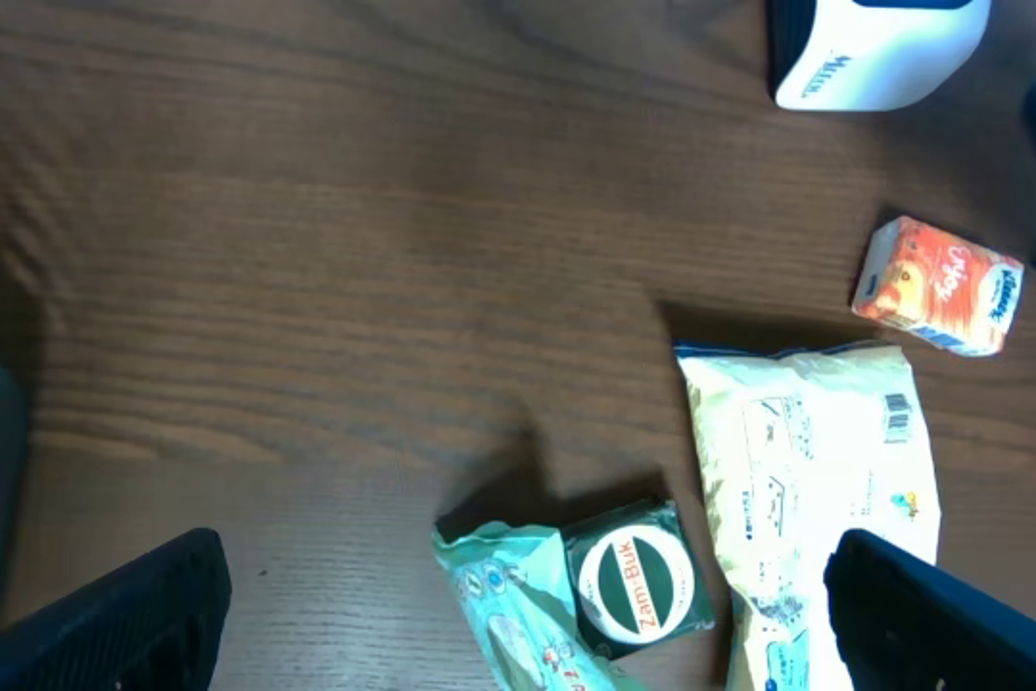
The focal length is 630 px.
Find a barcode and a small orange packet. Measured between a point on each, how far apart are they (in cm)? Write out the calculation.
Barcode: at (894, 402), depth: about 29.4 cm
Small orange packet: at (937, 288), depth: about 31.7 cm
Offset across the image: about 6.7 cm
Depth offset = 31.7 - 29.4 = 2.3 cm
Straight-line distance = sqrt(offset across the image^2 + depth offset^2) = sqrt(6.7^2 + 2.3^2) = 7.1 cm
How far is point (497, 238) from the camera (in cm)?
32.6
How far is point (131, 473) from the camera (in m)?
0.299
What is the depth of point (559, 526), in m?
0.317
